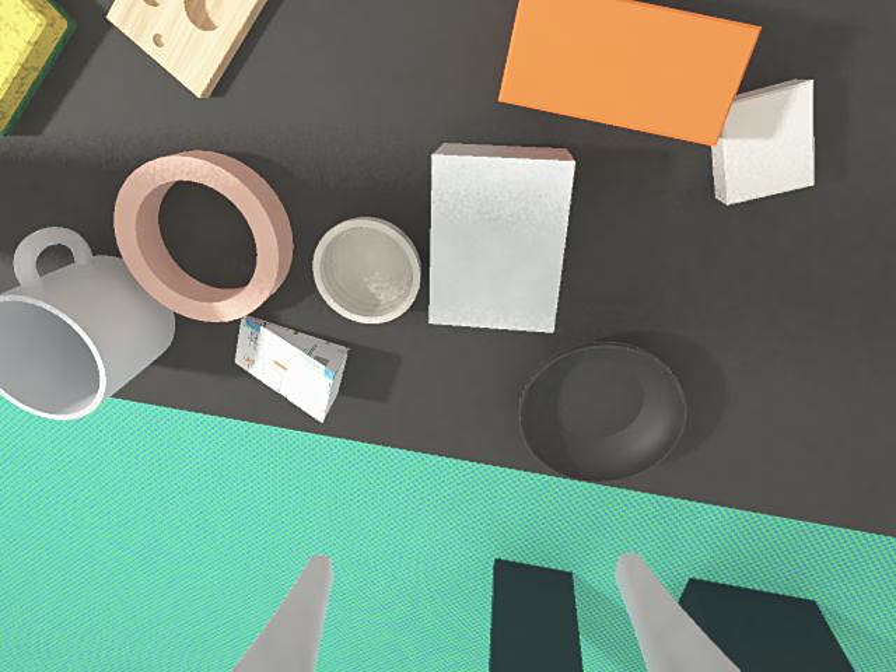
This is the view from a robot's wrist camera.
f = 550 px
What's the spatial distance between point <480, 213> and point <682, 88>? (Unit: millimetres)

105mm

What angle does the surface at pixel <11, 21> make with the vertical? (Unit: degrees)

90°

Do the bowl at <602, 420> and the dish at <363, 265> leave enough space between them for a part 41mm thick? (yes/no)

yes

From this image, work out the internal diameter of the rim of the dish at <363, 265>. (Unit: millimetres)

56mm

